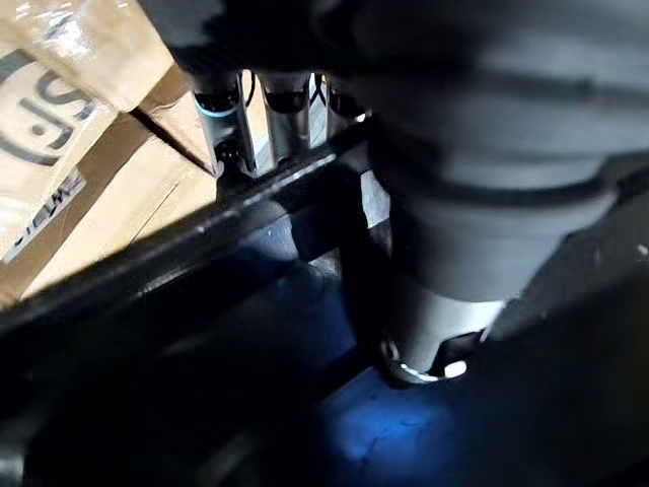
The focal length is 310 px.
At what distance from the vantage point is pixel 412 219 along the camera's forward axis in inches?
2.65

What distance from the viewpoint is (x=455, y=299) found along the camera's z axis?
7.6cm

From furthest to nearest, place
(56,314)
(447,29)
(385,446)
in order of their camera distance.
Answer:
(385,446) → (56,314) → (447,29)

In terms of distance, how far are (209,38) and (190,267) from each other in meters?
0.061

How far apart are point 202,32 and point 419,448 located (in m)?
0.164

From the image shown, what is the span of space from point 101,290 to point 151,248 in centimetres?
1.6

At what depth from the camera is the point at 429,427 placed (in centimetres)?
13.1

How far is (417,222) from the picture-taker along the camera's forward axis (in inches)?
2.63

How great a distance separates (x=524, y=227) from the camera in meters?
0.060

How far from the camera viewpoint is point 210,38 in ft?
0.266

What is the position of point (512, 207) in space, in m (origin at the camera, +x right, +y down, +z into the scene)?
(0.034, -0.009, 0.059)

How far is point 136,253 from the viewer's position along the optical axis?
0.248ft

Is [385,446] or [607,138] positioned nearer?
[607,138]

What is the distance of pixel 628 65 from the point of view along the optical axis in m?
0.043

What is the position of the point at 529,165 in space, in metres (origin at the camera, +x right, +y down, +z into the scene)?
(0.035, -0.015, 0.054)

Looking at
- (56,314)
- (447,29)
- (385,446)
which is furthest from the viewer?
(385,446)

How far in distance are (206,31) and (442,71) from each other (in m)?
0.066

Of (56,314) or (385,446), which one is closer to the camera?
(56,314)

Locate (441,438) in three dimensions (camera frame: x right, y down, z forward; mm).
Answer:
(47, 80, 132)

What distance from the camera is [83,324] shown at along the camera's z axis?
82 mm

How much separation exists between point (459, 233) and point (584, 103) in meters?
0.028

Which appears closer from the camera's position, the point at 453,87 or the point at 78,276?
the point at 453,87
